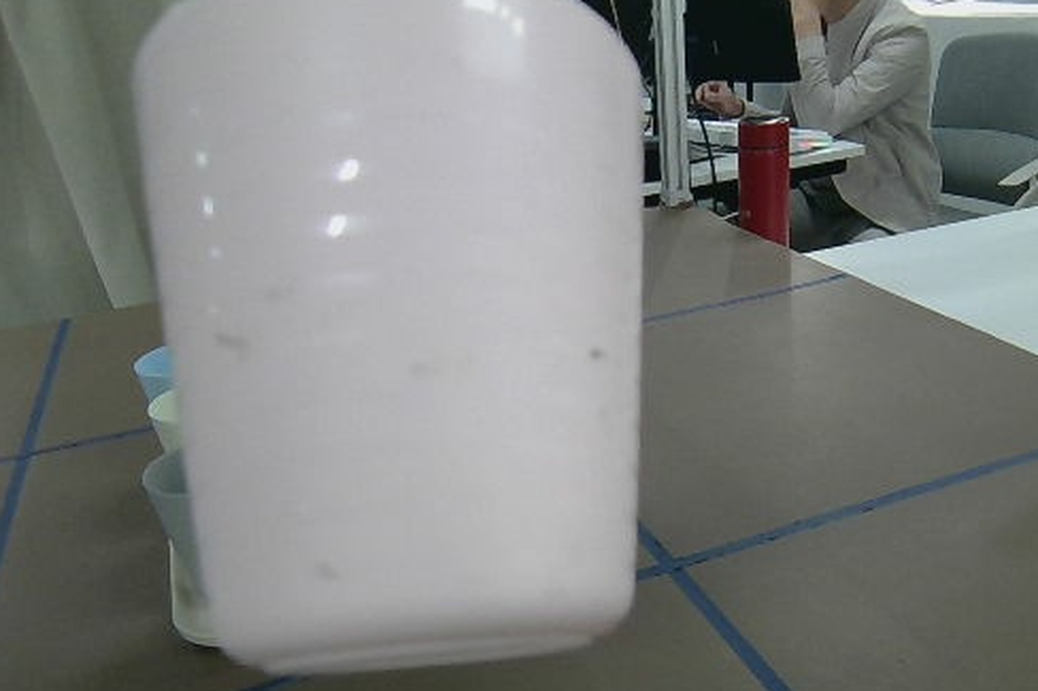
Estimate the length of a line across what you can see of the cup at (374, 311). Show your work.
Real span ≈ 7.5 cm
Edges: (163, 317), (640, 305)
Apparent span = sqrt((640 - 163)^2 + (317 - 305)^2) = 477 px
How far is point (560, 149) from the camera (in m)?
0.148
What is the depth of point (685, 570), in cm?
58.5
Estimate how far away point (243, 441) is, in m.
0.140
